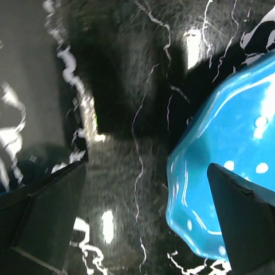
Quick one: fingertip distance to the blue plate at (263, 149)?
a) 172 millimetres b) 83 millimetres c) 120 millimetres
b
